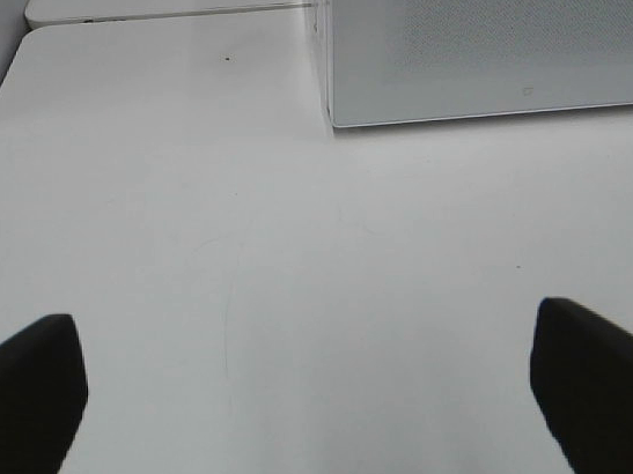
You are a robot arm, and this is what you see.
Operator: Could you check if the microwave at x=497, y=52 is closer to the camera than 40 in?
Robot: yep
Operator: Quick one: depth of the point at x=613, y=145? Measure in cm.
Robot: Looks like 51.1 cm.
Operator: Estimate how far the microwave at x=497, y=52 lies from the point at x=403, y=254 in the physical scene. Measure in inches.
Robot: Close to 7.4 in.
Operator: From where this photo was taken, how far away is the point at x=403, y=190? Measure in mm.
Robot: 489 mm.
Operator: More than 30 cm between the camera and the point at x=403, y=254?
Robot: yep
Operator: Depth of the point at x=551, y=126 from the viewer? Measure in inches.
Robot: I'd say 20.9 in.
